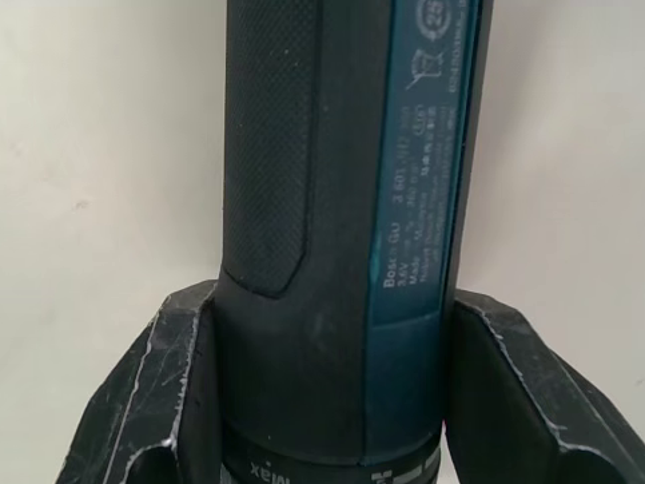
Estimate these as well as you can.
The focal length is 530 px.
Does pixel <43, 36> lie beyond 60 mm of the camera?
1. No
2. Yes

2

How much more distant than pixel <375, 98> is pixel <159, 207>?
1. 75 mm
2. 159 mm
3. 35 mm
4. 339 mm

3

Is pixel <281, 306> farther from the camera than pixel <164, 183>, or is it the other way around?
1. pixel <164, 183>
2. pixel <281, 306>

1

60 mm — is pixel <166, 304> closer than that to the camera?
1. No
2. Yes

1

